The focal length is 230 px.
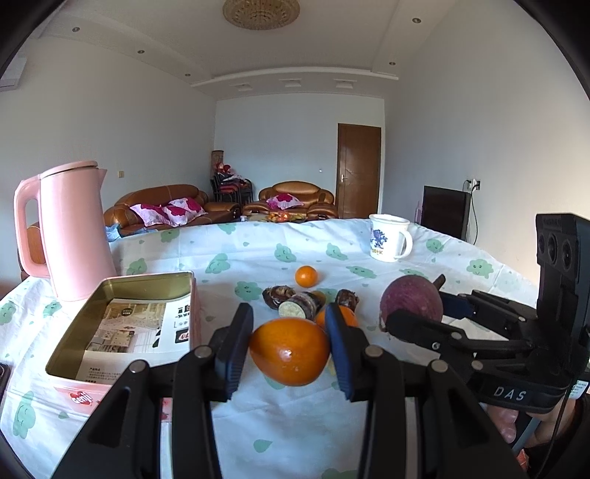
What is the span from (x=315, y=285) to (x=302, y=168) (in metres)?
4.248

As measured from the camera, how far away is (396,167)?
11.099 feet

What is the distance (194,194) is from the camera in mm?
3417

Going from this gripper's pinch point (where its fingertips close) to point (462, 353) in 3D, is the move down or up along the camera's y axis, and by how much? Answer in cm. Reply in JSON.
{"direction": "down", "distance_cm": 2.0}

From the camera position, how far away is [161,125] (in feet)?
8.859

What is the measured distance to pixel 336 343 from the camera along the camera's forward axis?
3.60 inches

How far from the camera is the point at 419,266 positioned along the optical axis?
0.452 meters

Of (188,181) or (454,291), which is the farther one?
(188,181)

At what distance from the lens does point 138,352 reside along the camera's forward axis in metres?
0.190

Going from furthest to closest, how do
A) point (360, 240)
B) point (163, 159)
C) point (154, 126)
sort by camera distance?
1. point (163, 159)
2. point (154, 126)
3. point (360, 240)

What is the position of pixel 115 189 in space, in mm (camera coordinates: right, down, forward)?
(-2165, -776, 2121)

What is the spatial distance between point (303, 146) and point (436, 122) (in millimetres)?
2721

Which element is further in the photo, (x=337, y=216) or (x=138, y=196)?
(x=337, y=216)

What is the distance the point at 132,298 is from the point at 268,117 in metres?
4.722

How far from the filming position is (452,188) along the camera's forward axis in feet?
5.878

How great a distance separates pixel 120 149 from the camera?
205.4cm

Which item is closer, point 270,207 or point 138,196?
point 138,196

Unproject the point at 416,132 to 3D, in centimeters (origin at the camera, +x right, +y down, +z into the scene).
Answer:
(178.6, -168.4, 246.3)

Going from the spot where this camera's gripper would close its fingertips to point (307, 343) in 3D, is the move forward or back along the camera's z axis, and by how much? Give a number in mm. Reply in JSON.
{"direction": "back", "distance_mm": 37}

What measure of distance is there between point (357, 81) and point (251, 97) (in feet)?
7.332

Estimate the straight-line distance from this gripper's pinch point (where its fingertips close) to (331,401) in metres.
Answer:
0.105

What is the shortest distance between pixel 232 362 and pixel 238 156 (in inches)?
191.66

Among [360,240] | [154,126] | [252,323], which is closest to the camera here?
[252,323]

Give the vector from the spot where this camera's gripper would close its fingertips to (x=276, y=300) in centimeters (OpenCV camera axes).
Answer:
(-1.6, 2.8, 16.1)

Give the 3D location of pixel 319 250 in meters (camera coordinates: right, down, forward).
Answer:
(0.072, -0.004, 0.524)

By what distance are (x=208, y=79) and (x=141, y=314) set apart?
4458 mm

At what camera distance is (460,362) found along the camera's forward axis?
8.1 centimetres
